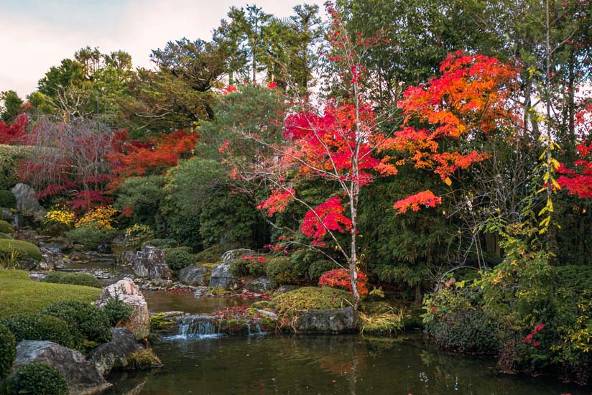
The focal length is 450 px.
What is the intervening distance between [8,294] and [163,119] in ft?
51.7

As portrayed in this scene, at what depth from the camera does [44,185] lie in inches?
1011

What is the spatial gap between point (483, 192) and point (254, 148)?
8500 millimetres

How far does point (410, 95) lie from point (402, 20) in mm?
4143

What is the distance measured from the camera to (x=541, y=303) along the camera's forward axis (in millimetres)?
6930

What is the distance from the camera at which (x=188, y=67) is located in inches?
918

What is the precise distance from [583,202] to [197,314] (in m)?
8.84

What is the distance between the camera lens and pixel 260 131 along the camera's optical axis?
16.3m

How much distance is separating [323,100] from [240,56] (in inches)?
540

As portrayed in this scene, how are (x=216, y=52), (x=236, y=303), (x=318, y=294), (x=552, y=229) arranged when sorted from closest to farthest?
(x=552, y=229) → (x=318, y=294) → (x=236, y=303) → (x=216, y=52)

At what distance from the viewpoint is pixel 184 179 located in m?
17.1

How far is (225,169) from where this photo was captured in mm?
16469

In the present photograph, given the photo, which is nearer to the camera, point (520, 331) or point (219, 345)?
point (520, 331)

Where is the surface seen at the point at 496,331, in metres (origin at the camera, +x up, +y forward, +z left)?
(-2.33, 7.75, -3.49)

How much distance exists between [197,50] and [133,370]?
64.3 ft

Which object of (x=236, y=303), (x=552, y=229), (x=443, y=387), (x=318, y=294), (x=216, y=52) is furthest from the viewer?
(x=216, y=52)

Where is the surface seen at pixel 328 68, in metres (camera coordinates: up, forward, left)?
(4.12, 14.23, -1.04)

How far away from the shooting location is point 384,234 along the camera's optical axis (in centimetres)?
1177

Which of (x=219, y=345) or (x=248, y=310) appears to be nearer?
(x=219, y=345)

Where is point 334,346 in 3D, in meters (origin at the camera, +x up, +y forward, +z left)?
(-2.87, 8.58, -0.74)

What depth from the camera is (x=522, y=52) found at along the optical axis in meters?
7.80

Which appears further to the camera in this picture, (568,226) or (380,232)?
(380,232)

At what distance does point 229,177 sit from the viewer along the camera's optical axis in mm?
16719
